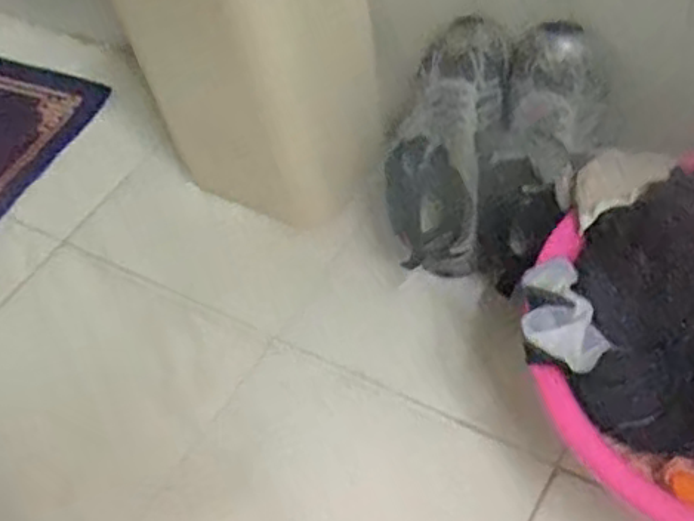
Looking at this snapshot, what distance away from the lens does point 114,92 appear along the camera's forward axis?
43.97 inches

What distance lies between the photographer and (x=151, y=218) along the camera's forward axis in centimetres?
97.9

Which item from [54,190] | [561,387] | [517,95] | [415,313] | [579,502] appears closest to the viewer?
[561,387]

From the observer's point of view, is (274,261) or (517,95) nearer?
(517,95)

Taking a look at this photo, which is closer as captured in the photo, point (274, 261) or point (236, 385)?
point (236, 385)

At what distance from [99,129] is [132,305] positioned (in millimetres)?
280

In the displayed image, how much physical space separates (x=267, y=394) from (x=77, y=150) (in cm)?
44.9

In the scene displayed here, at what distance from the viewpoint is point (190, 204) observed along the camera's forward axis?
97.0cm

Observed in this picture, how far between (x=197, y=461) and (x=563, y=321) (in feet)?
1.22

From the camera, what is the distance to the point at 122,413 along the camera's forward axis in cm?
84.2

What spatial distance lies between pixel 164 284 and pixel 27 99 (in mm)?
383

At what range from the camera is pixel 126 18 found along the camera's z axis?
2.778 feet

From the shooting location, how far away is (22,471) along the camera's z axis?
810 mm

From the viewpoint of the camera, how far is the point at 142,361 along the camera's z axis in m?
0.88

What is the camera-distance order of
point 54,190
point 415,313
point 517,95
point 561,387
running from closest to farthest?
point 561,387
point 517,95
point 415,313
point 54,190

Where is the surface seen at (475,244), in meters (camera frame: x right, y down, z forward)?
(0.126, -0.015, 0.818)

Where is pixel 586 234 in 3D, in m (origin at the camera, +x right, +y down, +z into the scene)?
(0.197, -0.021, 0.686)

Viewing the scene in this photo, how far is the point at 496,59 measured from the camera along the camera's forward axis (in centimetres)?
79.6

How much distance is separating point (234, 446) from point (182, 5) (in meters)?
0.40

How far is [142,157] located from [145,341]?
0.25 meters

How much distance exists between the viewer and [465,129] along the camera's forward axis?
0.80 m

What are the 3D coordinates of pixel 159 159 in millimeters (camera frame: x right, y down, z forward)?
(-223, -121, 1019)

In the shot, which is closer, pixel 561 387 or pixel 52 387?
pixel 561 387
